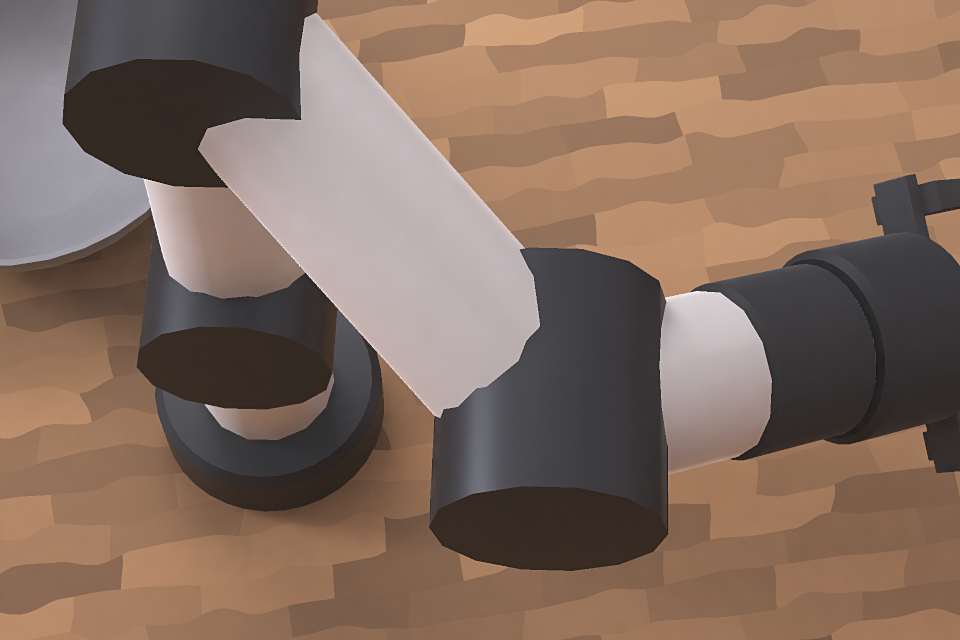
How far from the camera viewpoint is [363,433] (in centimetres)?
90.8

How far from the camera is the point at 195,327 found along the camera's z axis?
30.56 inches

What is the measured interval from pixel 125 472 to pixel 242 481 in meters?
0.069

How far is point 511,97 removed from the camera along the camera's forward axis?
1.023 meters

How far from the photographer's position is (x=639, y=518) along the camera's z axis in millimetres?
652

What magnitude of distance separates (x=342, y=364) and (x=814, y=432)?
270 mm

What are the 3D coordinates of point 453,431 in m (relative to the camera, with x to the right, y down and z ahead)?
(-0.008, 0.036, 0.658)

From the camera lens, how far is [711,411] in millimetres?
683

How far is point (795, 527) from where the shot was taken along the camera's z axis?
3.021 ft

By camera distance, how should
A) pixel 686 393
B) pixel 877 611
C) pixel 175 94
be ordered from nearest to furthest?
1. pixel 175 94
2. pixel 686 393
3. pixel 877 611

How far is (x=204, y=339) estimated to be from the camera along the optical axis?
0.785 metres

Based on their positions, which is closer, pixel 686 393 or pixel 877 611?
pixel 686 393

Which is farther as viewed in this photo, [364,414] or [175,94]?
[364,414]

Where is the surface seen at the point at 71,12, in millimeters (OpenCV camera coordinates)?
(-202, -152, 1020)

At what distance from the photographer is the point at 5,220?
0.988 metres

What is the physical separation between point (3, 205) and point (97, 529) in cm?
17.4

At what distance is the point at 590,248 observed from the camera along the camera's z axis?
985 millimetres

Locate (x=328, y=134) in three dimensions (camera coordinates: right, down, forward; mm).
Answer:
(-47, -58, 643)

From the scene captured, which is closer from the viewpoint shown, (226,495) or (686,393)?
(686,393)

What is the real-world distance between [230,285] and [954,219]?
0.391 metres

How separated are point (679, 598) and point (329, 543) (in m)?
0.157

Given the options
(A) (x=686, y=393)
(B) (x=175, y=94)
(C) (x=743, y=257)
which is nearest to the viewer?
(B) (x=175, y=94)

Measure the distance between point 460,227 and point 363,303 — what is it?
3.9cm
